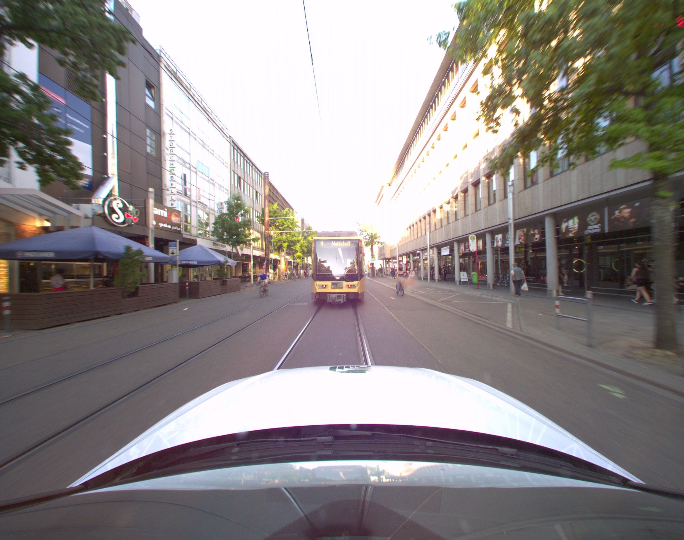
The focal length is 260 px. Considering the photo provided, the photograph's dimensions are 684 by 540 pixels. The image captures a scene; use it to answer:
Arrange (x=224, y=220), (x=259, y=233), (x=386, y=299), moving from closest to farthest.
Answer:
(x=386, y=299) < (x=224, y=220) < (x=259, y=233)

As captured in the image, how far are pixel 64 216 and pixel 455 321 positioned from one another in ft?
53.6

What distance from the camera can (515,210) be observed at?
1378cm

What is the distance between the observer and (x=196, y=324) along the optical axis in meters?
7.78

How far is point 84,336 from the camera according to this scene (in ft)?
21.2

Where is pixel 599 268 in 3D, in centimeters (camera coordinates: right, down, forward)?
(1272, -3, 1287)

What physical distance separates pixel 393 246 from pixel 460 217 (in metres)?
30.5

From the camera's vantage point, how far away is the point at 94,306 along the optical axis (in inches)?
334

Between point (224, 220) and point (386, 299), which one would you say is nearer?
point (386, 299)

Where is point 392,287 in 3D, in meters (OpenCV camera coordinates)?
(4.09, 1.70, 22.82)

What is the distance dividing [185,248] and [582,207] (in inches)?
947

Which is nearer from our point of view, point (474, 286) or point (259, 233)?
point (474, 286)

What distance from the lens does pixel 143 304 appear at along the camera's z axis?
10657mm

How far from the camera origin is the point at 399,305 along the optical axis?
37.2ft

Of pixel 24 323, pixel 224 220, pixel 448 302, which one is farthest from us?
pixel 224 220

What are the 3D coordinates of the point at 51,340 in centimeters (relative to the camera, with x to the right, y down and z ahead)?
(-702, 168, 608)

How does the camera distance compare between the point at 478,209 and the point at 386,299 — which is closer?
the point at 386,299

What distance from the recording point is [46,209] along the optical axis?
10730 mm

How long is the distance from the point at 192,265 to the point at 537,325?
21604 mm

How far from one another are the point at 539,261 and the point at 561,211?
6.62 meters

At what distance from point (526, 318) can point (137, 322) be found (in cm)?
1198

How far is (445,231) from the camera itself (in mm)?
23586

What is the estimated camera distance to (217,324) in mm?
7616
